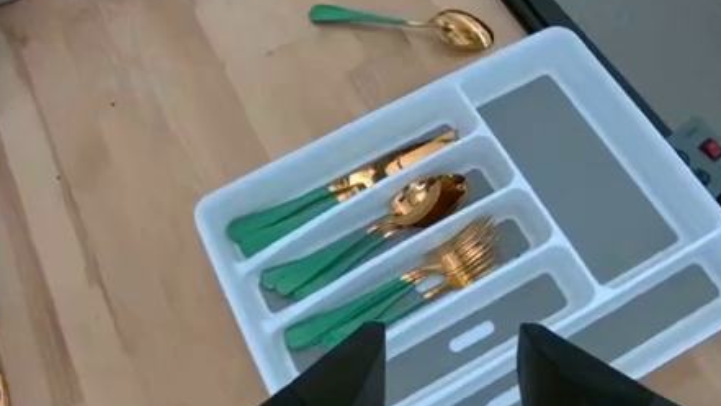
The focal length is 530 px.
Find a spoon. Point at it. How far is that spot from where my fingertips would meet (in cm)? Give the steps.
Where the fingertips would meet: pixel (455, 340), depth ≈ 10.9 cm
Spoon: pixel (465, 33), depth ≈ 55.4 cm
Ahead = object depth − fingertip depth = 55.4 − 10.9 = 44.5 cm
Right of the fingertips ≈ 5.4 cm
Down from the fingertips ≈ -24.7 cm
Distance = √(ahead² + right² + down²) = √(44.5² + 5.4² + (-24.7)²) = 51.2 cm
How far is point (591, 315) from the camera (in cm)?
41.7
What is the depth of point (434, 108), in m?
0.498
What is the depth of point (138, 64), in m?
0.562
